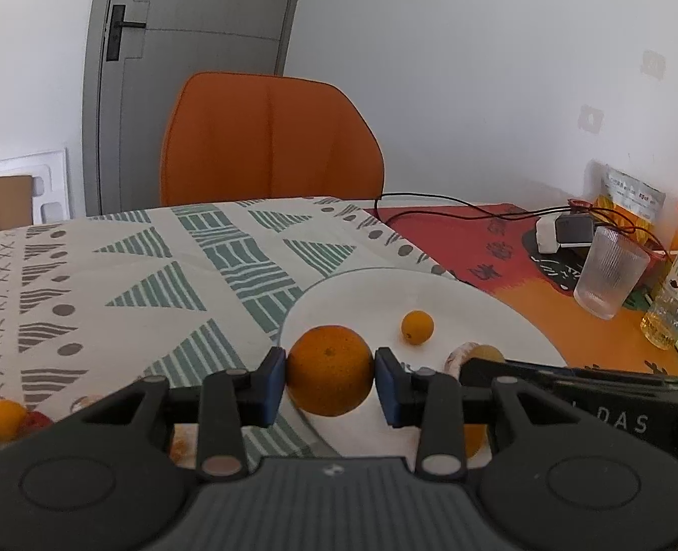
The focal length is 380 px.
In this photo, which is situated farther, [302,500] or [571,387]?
[571,387]

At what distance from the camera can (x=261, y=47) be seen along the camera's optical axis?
55.29 inches

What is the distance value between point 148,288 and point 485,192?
0.815 metres

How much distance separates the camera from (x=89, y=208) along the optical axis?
131.5 cm

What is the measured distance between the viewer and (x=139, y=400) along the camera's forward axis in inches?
3.28

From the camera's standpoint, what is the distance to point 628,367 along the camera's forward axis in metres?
0.318

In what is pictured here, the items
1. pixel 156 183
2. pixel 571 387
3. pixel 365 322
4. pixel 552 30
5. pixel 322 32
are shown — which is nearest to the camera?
pixel 571 387

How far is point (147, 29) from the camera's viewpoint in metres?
1.086

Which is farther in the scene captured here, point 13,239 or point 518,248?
point 518,248

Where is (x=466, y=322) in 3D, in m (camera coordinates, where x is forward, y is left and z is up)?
(0.290, -0.103, -0.038)

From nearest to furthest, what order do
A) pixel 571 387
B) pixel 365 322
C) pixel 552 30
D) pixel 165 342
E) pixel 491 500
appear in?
pixel 491 500 < pixel 571 387 < pixel 165 342 < pixel 365 322 < pixel 552 30

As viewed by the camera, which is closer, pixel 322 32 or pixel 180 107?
pixel 180 107

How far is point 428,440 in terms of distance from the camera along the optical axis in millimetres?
69

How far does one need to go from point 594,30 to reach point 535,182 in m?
0.391

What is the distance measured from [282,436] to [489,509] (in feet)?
0.541

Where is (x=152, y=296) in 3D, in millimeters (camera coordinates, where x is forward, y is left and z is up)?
(266, 145, -17)

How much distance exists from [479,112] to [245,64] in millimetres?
1089

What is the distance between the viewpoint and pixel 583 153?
0.634 meters

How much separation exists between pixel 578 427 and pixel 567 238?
562mm

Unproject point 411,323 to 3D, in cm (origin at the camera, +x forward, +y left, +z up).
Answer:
(27.1, -5.4, -3.6)

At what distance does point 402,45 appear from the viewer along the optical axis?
3.168 feet

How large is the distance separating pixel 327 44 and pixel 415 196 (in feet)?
3.098

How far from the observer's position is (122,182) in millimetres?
1355
